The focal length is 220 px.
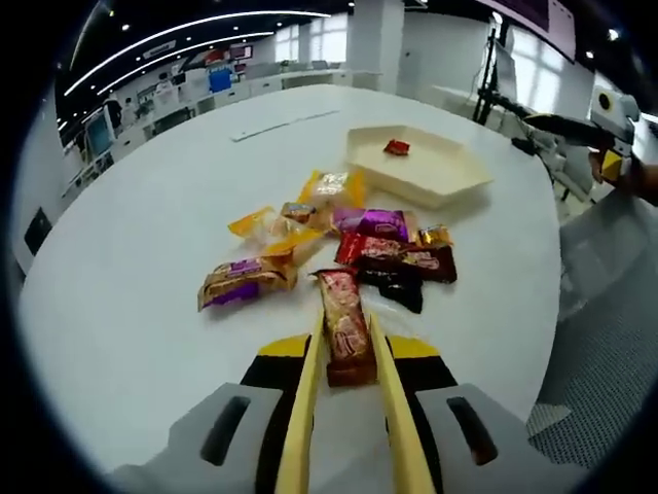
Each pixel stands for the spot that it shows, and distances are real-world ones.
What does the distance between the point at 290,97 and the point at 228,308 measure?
852 millimetres

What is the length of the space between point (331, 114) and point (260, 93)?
201.9 centimetres

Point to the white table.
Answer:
[134, 298]

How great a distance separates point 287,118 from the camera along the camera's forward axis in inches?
18.26

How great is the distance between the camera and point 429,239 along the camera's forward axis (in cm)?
18.5

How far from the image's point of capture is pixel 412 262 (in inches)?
6.33

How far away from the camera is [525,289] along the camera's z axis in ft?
0.514

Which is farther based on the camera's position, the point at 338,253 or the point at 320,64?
the point at 320,64

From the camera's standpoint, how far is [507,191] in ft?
0.905

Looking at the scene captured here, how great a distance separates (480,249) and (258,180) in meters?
0.277

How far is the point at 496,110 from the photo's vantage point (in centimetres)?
119.4

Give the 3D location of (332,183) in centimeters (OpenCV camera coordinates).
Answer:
(-1.3, -6.0, 21.2)

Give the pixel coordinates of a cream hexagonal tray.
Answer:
(416, 183)

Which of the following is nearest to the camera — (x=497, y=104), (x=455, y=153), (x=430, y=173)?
(x=430, y=173)

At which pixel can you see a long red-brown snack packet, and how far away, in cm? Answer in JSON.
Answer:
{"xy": [344, 331], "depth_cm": 12.6}

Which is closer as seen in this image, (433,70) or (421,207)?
(421,207)

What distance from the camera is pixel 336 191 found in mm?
207

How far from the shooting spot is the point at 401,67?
11.215 feet

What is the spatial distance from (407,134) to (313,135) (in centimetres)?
17.6

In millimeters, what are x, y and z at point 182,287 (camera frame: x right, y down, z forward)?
(-146, 39, 151)
